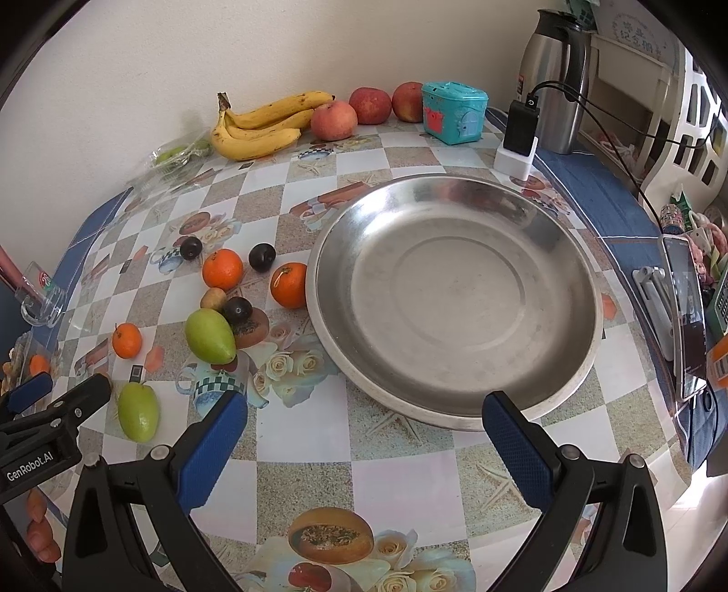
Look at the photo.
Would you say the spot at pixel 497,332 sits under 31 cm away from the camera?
yes
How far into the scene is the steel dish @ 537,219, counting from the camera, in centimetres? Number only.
21.5
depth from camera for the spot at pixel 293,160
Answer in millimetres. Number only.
346
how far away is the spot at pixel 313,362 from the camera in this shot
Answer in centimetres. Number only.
19.7
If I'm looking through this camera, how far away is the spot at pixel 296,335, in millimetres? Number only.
210
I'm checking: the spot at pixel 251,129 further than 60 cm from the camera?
no
